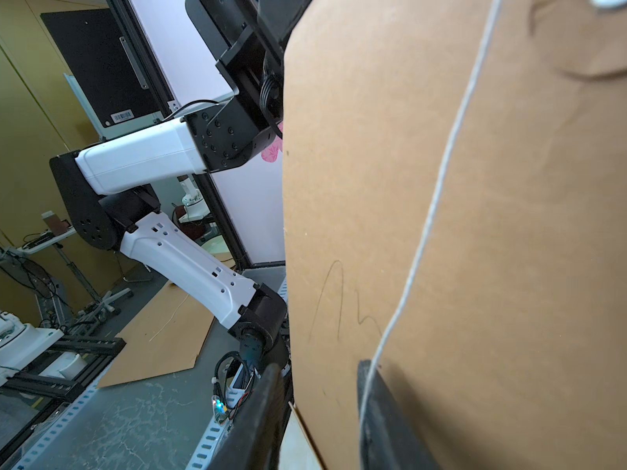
how far away is the spot at x=484, y=374 from the camera in this shot
I need it in inches.
3 inches
What is the distance between the spot at x=484, y=374 and the spot at x=287, y=156, measured point to point (inches)?
4 inches
Estimate the camera's range to the spot at x=476, y=105. I need it in inches.
2 inches
What's the depth of the spot at x=372, y=365 in this frame (inches)?
3 inches
